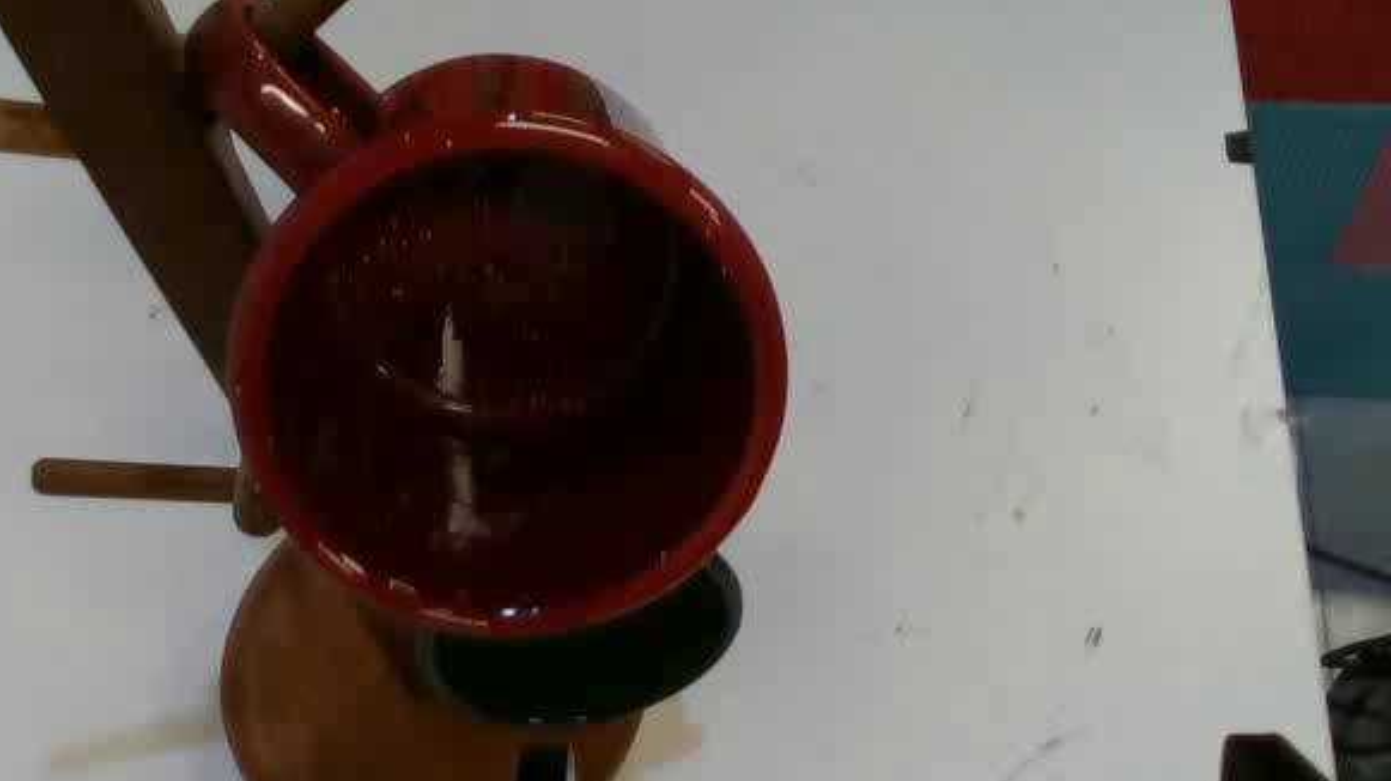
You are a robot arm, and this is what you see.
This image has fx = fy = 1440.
Question: i need the depth for the red mug
Round it.
Answer: 13 inches

Question: What width must the gripper clear to close on the red mug? Round it.
Answer: 4 inches

